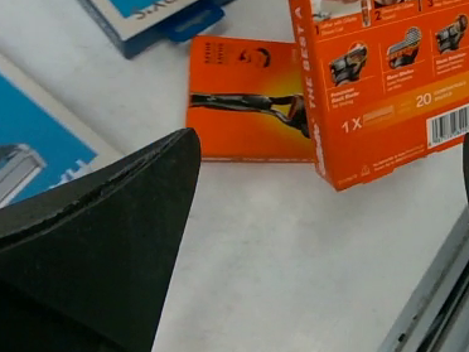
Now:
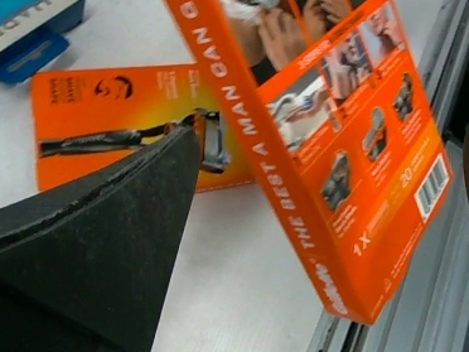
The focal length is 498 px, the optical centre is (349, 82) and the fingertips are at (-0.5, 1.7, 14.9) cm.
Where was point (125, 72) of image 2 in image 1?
[266, 45]
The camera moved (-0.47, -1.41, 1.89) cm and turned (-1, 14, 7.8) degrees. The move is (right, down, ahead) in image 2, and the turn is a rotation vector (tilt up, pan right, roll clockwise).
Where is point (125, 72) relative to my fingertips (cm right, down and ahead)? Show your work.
Same point in image 1: (266, 45)
Lens distortion: small
Corrected for the turn = (266, 45) rotated by (1, -14, -7.8) degrees = (128, 54)
Disparity in y = 54 - 72 = -18 px
Pixels from centre = 54 - 82 = -28 px
Depth = (focal length * move down - pixels from centre * move ahead) / disparity = (498 * (-1.41) - (-28) * 1.89) / (-18) = (-702.18 - (-52.92)) / (-18) = -649.26 / (-18) = 36.1 cm
Right of the camera ≈ -16.4 cm
Down from the camera ≈ -0.7 cm
From the fingertips = (right, down, depth) - fingertips = (-16.4, -0.7, 36.1) - (-0.5, 1.7, 14.9) = (-15.9, -2.4, 21.2) cm
Between the fingers? no
